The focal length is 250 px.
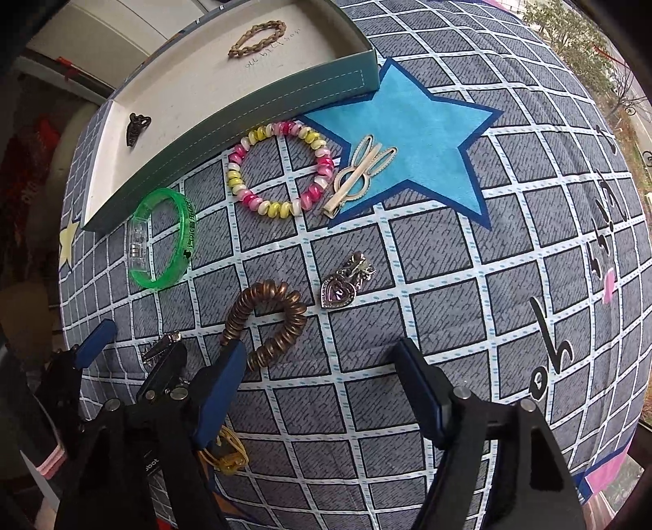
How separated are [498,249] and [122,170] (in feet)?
1.096

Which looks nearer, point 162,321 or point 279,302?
point 279,302

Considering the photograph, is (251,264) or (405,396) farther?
(251,264)

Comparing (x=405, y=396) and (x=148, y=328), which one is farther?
(x=148, y=328)

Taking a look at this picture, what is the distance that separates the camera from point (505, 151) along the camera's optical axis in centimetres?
10.4

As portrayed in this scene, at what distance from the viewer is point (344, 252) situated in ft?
0.424

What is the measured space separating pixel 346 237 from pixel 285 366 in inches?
3.12

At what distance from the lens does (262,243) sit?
14.1 cm

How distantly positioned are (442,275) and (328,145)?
0.097 m

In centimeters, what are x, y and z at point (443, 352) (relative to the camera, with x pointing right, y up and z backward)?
(6.4, -3.8, -11.3)

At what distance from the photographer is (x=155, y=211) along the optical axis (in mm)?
171

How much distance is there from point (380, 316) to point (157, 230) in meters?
0.176

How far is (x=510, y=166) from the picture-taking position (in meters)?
0.103

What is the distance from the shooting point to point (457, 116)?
0.367 feet

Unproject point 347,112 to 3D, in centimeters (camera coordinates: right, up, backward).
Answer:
(1.8, 10.3, -13.1)

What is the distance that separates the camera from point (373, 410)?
0.121 m

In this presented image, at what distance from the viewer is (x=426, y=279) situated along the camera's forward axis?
11.7cm
